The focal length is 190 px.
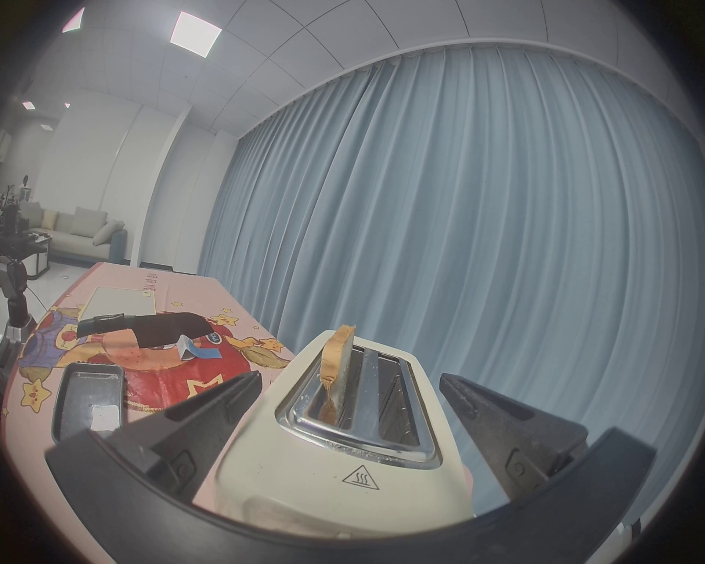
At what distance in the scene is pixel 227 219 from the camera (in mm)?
2212

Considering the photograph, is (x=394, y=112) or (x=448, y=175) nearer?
(x=448, y=175)

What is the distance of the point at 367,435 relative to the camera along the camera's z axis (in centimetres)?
9.0

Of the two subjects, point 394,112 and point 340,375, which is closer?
point 340,375

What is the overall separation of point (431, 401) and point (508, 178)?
0.869 meters

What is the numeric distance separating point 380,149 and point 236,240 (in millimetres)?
1762

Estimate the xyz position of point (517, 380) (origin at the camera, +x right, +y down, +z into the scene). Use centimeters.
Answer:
(59.4, 35.7, 50.2)

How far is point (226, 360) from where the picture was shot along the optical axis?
0.322 meters

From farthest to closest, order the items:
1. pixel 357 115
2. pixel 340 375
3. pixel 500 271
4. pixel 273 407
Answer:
pixel 357 115
pixel 500 271
pixel 340 375
pixel 273 407

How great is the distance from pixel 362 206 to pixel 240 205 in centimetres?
180.4

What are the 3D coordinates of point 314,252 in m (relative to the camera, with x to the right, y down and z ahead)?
(-0.232, -0.176, 1.137)

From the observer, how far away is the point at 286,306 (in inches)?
46.19

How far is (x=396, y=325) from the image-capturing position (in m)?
0.800

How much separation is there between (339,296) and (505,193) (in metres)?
0.910

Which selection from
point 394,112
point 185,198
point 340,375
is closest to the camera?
point 340,375

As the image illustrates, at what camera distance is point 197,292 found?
59.9 centimetres

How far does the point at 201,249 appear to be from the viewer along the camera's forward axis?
114.19 inches

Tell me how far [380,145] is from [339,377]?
1.239 meters

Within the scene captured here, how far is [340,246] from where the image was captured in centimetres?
104.7

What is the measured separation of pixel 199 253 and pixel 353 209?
3.404 metres

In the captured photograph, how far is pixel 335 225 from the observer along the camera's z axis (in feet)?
3.436

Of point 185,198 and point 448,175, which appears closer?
point 448,175

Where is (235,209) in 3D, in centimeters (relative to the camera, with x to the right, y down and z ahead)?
(-146.9, -90.5, 208.6)
